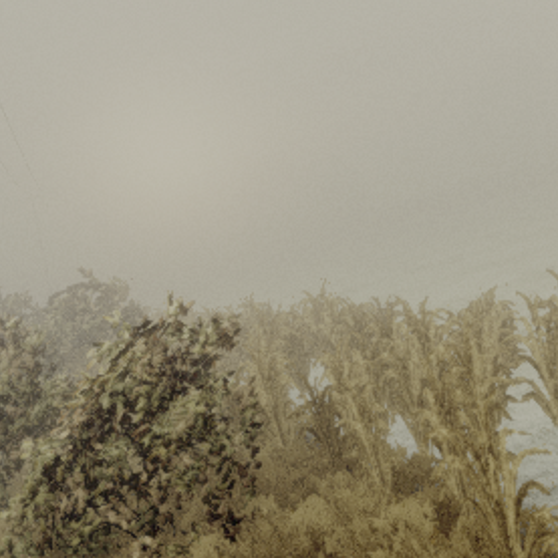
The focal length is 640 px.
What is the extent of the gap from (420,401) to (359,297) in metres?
17.7

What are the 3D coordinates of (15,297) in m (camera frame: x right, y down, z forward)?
(-8.87, 0.55, 22.91)

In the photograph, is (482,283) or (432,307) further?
(482,283)

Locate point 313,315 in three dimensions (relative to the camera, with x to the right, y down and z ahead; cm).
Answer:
(82, 76, 1416)

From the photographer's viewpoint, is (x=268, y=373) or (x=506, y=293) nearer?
(x=268, y=373)

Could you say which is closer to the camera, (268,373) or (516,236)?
(268,373)

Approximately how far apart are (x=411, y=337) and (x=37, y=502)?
495 cm

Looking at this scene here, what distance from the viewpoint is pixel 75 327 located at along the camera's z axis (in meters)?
19.4

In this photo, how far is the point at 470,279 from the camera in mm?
22755

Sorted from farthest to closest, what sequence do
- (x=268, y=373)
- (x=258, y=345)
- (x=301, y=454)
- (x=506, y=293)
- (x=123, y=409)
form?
1. (x=506, y=293)
2. (x=258, y=345)
3. (x=268, y=373)
4. (x=301, y=454)
5. (x=123, y=409)

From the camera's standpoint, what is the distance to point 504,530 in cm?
511

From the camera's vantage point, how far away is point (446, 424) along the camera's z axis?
21.3 feet

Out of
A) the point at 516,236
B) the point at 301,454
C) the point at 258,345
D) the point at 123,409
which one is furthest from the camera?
the point at 516,236

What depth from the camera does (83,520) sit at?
7.32m

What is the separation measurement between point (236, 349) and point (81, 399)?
8205mm

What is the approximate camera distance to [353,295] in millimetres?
27008

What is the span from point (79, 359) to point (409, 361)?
1291cm

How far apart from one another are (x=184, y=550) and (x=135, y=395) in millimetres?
1712

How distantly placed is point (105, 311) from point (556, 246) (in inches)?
668
